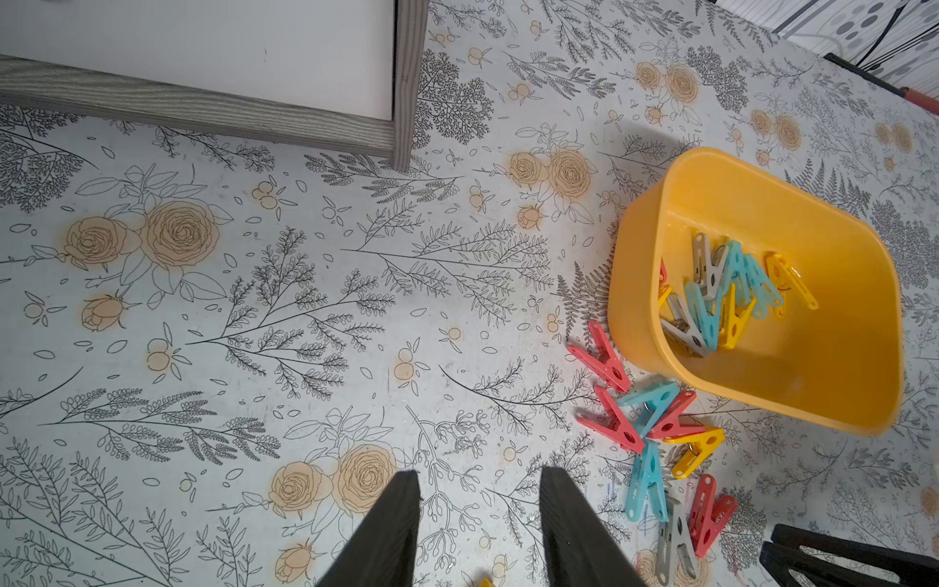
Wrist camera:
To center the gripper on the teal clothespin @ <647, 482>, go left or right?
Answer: Right.
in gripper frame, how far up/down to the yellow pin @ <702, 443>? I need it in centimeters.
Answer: Down 13.2 centimeters.
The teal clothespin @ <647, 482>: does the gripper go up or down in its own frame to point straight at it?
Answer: Down.
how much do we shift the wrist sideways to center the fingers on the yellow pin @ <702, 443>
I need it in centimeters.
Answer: Right 18.5 centimeters.
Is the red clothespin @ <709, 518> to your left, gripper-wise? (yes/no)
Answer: No.
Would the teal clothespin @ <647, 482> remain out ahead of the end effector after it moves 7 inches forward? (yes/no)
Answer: No.
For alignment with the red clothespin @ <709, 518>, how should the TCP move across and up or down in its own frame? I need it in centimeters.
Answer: Right 18.6 centimeters / down 17.7 centimeters.
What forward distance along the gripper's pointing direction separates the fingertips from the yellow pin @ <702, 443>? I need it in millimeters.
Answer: Approximately 123 millimeters.
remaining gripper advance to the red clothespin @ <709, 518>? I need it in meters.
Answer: Approximately 0.094 meters.
